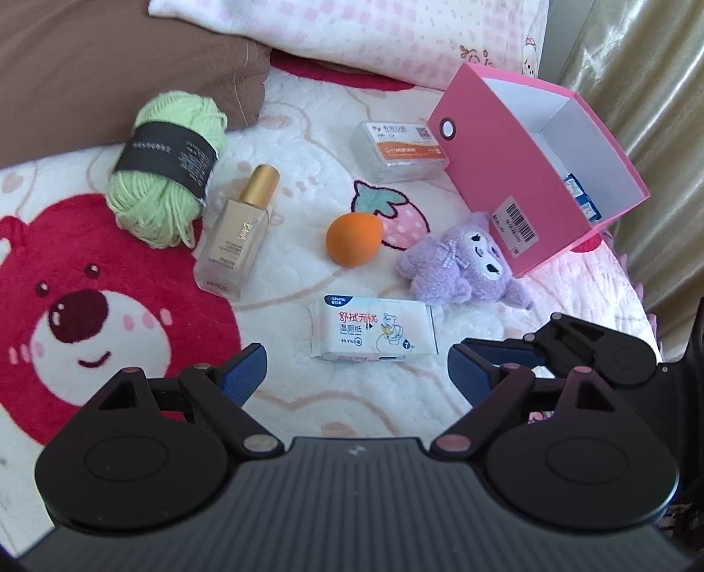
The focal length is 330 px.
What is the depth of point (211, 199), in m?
0.247
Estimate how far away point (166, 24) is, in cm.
18.8
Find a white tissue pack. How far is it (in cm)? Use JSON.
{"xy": [353, 328], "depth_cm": 21.6}
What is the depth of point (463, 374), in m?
0.123
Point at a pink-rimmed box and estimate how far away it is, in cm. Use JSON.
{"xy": [511, 133], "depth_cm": 25.1}
